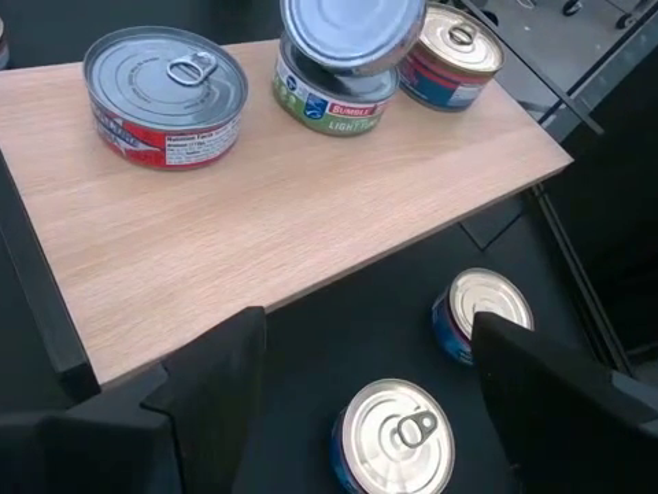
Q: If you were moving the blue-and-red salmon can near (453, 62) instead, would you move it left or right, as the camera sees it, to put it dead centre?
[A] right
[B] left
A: [B]
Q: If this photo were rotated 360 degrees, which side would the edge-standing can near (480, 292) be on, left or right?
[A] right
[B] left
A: [A]
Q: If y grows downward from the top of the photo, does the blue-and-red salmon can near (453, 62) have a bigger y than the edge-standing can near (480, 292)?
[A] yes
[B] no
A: [B]
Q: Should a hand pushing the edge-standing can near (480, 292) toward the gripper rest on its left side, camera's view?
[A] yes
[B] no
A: [B]
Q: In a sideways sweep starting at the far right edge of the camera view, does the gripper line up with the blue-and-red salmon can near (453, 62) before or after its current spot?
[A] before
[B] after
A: [A]
